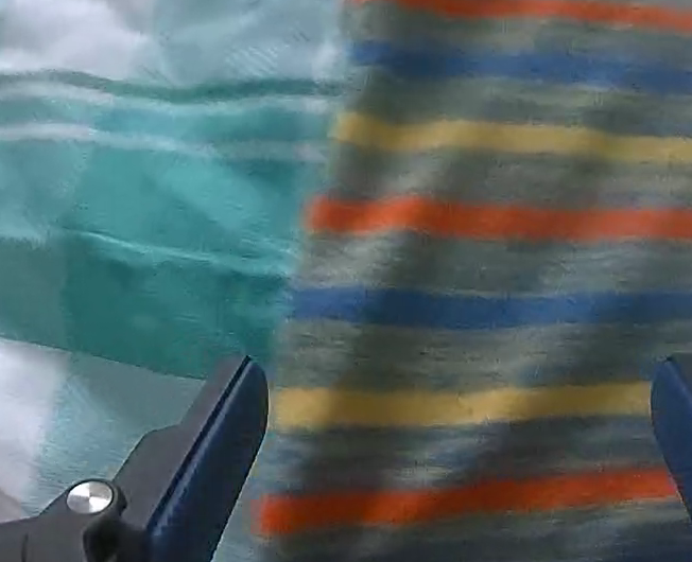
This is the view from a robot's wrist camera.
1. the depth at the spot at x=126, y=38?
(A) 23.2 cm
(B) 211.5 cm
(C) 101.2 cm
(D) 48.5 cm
(A)
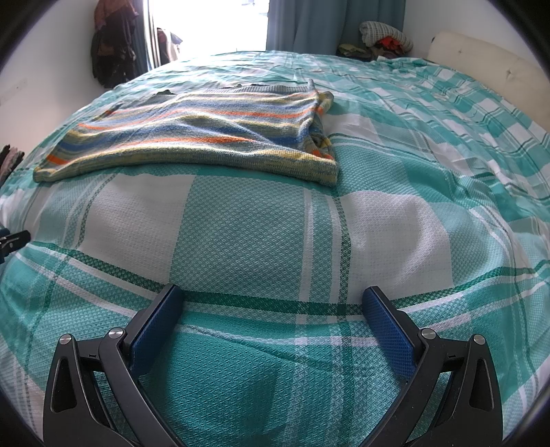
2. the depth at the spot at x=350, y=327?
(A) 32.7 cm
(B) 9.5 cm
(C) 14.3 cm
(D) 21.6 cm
(B)
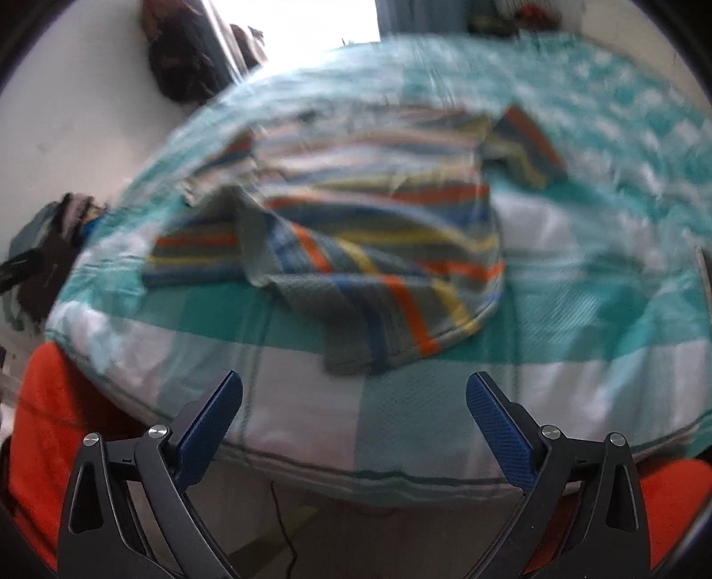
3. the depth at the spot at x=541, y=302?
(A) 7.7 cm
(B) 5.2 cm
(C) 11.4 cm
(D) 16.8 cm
(D)
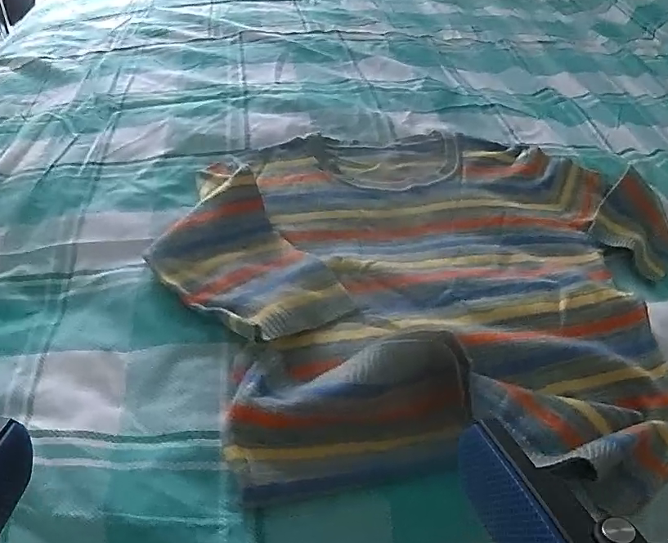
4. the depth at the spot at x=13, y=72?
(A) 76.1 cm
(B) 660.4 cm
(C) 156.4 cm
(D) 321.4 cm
(A)
